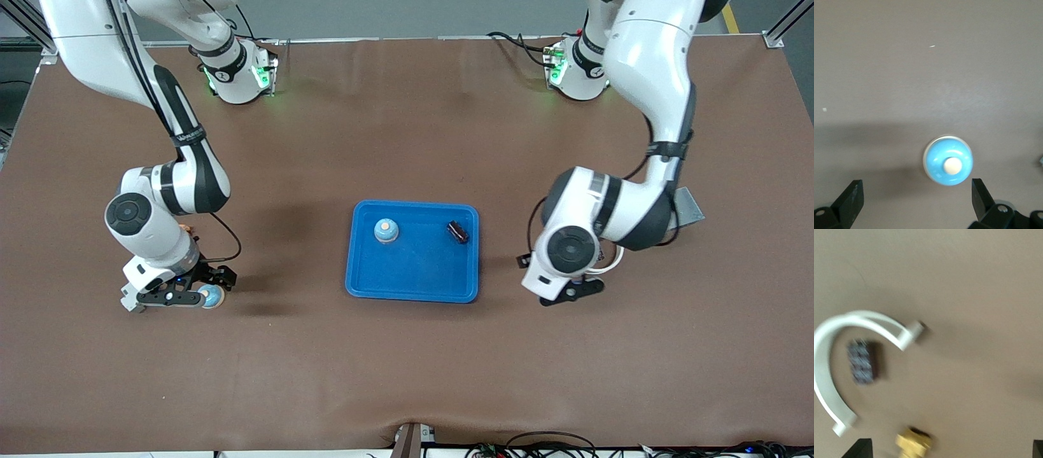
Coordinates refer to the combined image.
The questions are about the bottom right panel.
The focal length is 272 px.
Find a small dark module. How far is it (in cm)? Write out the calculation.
Position in the image: (860, 361)
Opposite edges: (861, 340), (863, 384)
Apparent size = sqrt((863 - 861)^2 + (384 - 340)^2) = 44 px
True size ≈ 4.9 cm
Depth = focal length * true size / apparent size = 272 * 4.9 / 44 = 30.3 cm
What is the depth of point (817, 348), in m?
0.322
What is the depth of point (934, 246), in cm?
25.9
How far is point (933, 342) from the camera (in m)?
0.295
